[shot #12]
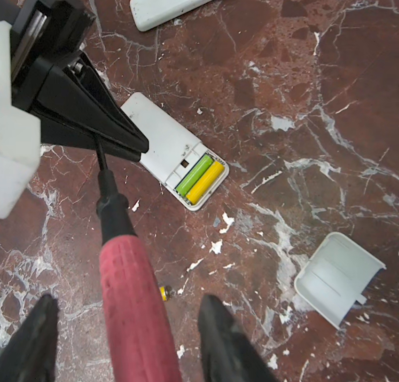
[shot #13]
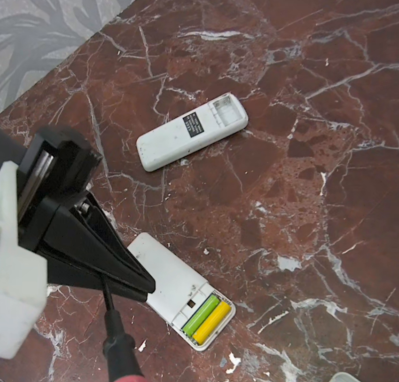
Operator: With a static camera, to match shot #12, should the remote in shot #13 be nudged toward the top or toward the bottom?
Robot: Toward the top
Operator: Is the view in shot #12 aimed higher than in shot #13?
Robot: No
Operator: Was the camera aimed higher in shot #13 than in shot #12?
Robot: Yes
